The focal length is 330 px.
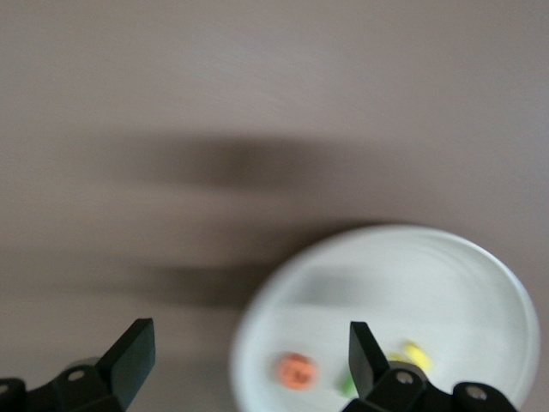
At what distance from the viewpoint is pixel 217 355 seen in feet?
0.791

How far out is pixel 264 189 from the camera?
212 mm

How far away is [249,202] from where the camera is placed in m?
0.213

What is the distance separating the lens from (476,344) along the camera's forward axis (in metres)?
0.238

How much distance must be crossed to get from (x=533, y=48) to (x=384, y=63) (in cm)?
8.9

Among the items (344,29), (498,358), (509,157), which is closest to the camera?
(344,29)

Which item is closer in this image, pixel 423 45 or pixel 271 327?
pixel 423 45

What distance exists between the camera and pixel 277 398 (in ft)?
0.784

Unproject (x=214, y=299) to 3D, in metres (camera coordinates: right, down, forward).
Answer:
(-0.043, 0.064, 0.230)

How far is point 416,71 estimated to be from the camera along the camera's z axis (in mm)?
197

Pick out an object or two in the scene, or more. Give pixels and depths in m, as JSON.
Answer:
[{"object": "round raised-rim plate", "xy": [403, 283], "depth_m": 0.226}]

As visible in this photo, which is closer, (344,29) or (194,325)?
(344,29)

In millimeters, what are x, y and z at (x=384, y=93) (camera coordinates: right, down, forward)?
(65, -68, 199)

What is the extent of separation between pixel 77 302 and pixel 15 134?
11.6 cm

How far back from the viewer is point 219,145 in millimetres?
204

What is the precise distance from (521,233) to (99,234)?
0.283m

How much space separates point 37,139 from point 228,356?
0.627 ft

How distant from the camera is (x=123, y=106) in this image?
7.75 inches
